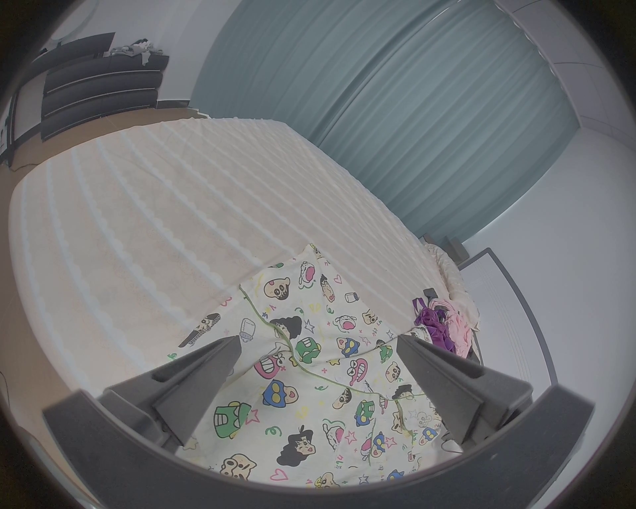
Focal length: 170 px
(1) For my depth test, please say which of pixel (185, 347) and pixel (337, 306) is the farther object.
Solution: pixel (337, 306)
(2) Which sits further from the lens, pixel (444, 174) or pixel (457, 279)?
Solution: pixel (444, 174)
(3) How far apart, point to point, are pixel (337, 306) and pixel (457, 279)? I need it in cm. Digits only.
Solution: 117.3
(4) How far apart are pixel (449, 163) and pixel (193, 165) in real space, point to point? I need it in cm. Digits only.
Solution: 169.1
